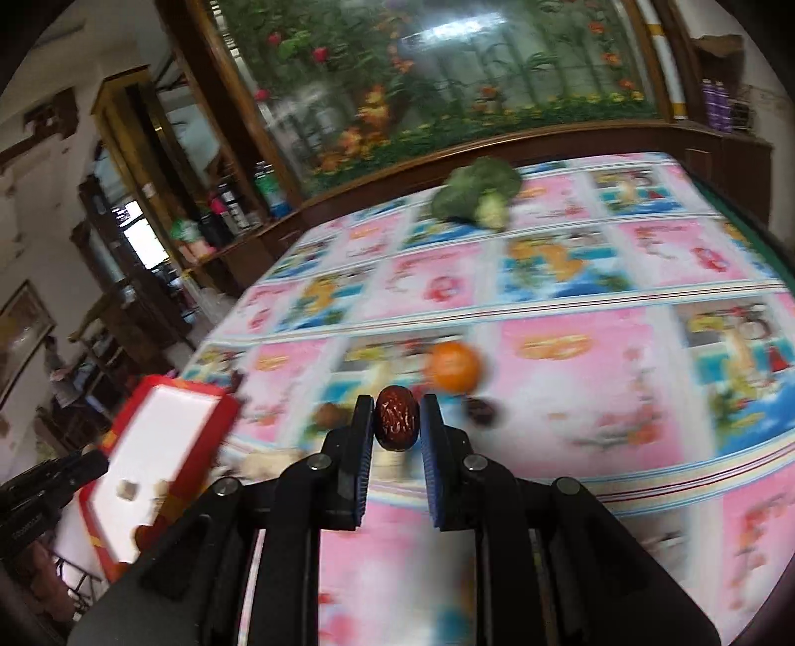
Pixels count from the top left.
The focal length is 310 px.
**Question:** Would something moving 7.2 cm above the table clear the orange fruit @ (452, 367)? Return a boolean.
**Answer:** True

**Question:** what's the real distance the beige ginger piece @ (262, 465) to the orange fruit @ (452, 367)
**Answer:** 17 cm.

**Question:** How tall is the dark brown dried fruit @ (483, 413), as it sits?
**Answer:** 2 cm.

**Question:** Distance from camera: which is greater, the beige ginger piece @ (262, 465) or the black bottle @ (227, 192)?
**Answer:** The black bottle.

